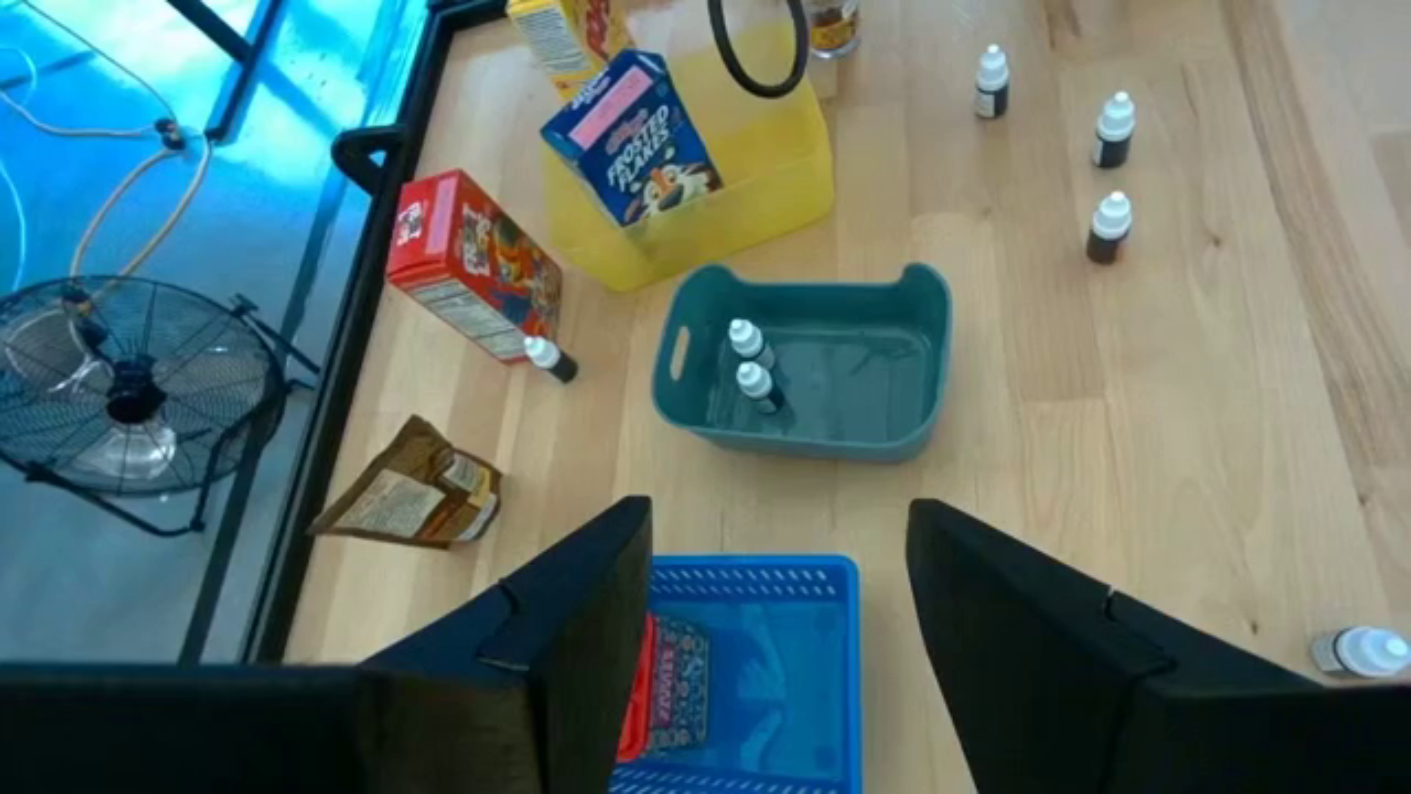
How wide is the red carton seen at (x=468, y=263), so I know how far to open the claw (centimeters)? I'd say 7.9 cm.
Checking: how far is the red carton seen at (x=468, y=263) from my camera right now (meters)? 0.424 m, roughly.
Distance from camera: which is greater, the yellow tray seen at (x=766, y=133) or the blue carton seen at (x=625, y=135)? My answer is the yellow tray.
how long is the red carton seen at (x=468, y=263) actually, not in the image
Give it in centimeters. It's about 11.4 cm long.
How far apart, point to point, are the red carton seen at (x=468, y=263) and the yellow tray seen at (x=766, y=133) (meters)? Looks like 0.234 m.
